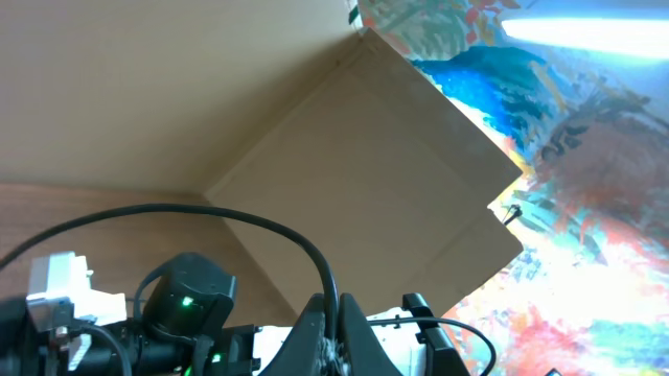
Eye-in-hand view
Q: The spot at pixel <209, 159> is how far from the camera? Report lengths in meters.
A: Roughly 1.001 m
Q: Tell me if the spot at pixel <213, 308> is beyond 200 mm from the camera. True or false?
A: True
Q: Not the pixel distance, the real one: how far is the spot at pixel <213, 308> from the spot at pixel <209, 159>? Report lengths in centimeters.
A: Roughly 77.3 cm
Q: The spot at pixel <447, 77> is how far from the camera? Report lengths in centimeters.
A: Roughly 245.7 cm
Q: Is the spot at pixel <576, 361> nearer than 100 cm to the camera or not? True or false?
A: False
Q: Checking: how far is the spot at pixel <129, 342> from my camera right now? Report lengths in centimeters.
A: Roughly 28.4 cm
